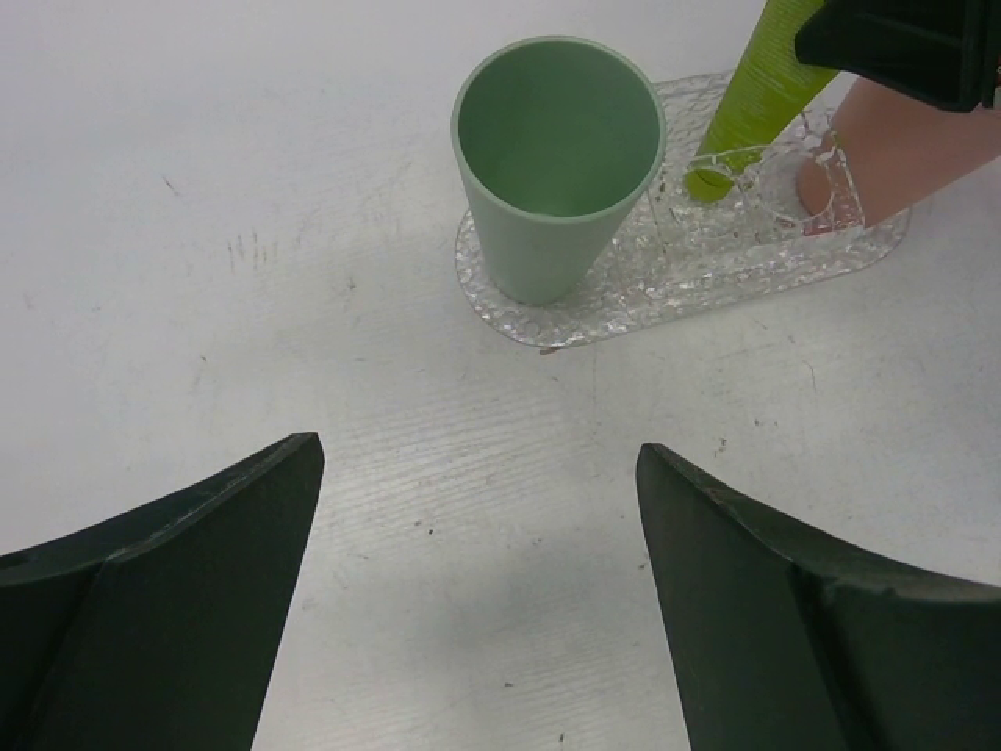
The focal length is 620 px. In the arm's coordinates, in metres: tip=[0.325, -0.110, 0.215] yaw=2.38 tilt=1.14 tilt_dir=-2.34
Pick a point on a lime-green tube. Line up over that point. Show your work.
Lime-green tube: at (770, 89)
Where the gripper would land: (481, 503)
Gap right in the picture ~ 0.127 m
Gap up in the picture ~ 0.178 m
Picture right, in the arm's axes = (cos(yaw), sin(yaw)) = (cos(2.38), sin(2.38)) = (-0.724, 0.690)
Picture up, in the arm's axes = (-sin(yaw), cos(yaw)) = (-0.690, -0.724)
Move = gap right * picture right + gap up * picture up = 0.127 * (-0.724, 0.690) + 0.178 * (-0.690, -0.724) = (-0.215, -0.041) m
Target = tip + move = (0.325, -0.110) + (-0.215, -0.041) = (0.110, -0.151) m
Length of the move = sqrt((-0.215)**2 + (-0.041)**2) = 0.219 m
Already lined up (within 0.02 m)? 0.219 >= 0.02, so no
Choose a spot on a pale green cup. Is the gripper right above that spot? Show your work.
Pale green cup: at (557, 118)
Where the gripper would land: (481, 503)
Gap right in the picture ~ 0.033 m
Gap up in the picture ~ 0.177 m
Picture right, in the arm's axes = (cos(yaw), sin(yaw)) = (cos(2.38), sin(2.38)) = (-0.724, 0.690)
Picture up, in the arm's axes = (-sin(yaw), cos(yaw)) = (-0.690, -0.724)
Move = gap right * picture right + gap up * picture up = 0.033 * (-0.724, 0.690) + 0.177 * (-0.690, -0.724) = (-0.146, -0.105) m
Target = tip + move = (0.325, -0.110) + (-0.146, -0.105) = (0.179, -0.215) m
Length of the move = sqrt((-0.146)**2 + (-0.105)**2) = 0.180 m
Lined up (within 0.02 m)? 0.180 >= 0.02, so no
